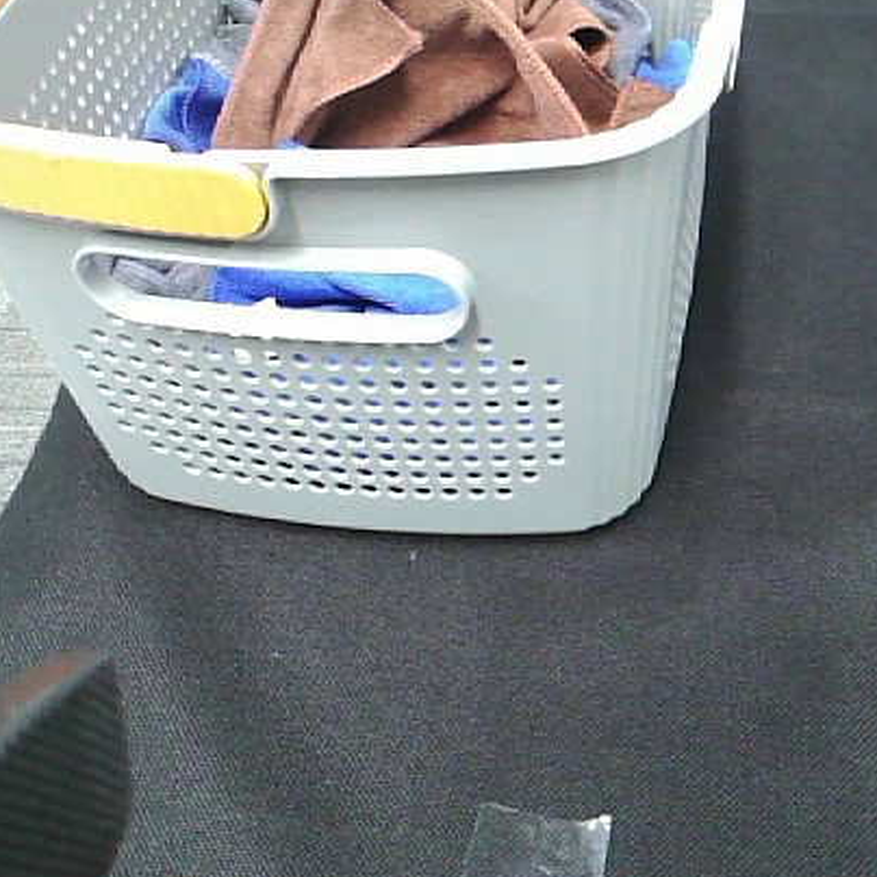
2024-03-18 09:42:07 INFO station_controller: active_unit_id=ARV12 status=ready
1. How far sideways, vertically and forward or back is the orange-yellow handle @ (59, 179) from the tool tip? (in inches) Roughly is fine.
5 inches left, 1 inch up and 8 inches forward.
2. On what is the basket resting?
On a black fabric surface
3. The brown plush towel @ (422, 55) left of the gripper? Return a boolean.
True
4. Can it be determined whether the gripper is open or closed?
It cannot be determined with certainty, as only one dark, ridged part that may belong to the gripper is visible at the lower left.
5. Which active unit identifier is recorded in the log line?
ARV12
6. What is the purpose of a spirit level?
A spirit level is used to check whether a surface is perfectly horizontal or vertical.
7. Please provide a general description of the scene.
A plastic container with rows of small holes stands on dark woven material and holds several pieces of cloth. Part of a dark, ridged object appears at the lower left, and a piece of clear film or tape lies near the bottom edge.
